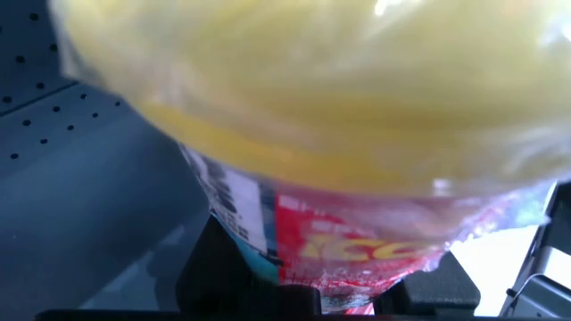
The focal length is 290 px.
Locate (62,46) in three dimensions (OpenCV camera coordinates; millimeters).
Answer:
(-186, -99, 242)

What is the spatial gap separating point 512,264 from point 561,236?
7.6 cm

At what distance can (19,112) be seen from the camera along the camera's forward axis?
0.24 metres

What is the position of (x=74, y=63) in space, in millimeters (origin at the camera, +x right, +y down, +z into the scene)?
(-186, -89, 255)

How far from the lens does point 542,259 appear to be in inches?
14.69

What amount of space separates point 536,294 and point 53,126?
565 millimetres

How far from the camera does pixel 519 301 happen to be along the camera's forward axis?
362 mm

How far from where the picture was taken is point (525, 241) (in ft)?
1.40

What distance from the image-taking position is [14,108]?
0.24m

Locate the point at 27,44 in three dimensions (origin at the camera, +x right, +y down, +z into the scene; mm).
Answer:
(-200, -94, 224)

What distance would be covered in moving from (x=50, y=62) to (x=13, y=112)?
5.0 cm

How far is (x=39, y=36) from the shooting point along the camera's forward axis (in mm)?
227

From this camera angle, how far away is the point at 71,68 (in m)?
0.25

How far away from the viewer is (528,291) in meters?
0.36

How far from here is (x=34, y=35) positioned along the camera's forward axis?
225 millimetres
